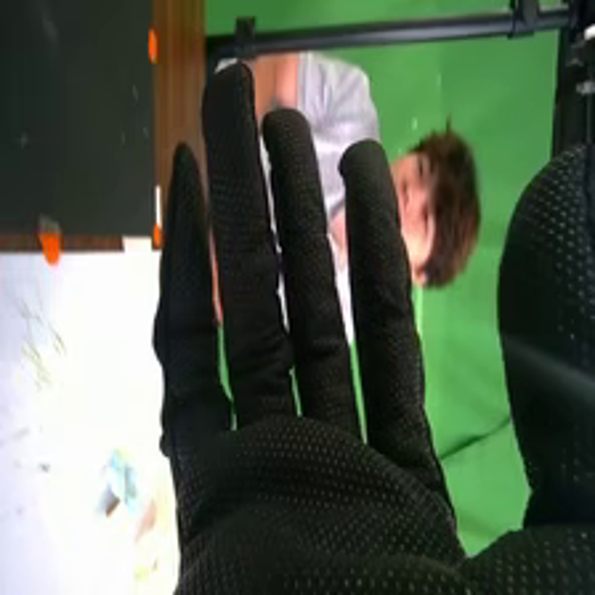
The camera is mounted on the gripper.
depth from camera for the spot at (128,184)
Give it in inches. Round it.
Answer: Around 11 inches
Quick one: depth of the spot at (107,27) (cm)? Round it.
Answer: Around 26 centimeters
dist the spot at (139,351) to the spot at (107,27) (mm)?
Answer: Around 170 millimeters
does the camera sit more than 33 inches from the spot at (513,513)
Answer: Yes
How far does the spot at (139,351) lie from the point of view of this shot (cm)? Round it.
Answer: Around 30 centimeters
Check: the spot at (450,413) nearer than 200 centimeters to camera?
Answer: Yes
